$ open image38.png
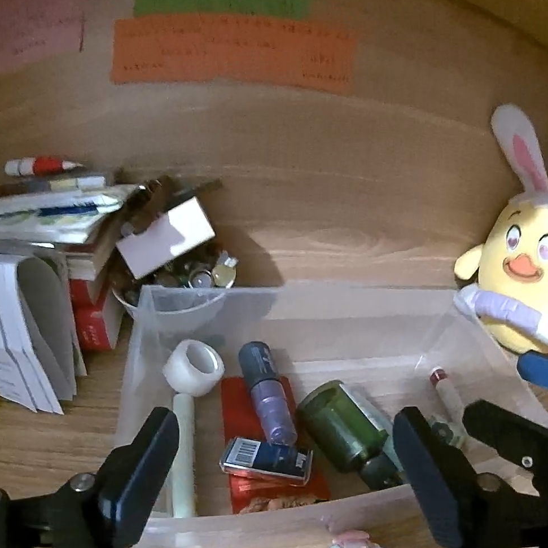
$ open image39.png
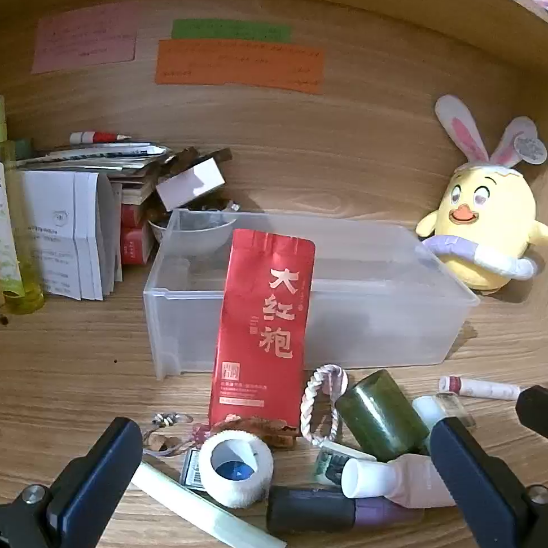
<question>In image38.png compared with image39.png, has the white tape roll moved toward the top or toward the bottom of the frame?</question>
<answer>Toward the top.</answer>
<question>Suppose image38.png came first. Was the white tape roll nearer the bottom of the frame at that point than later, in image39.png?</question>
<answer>No.</answer>
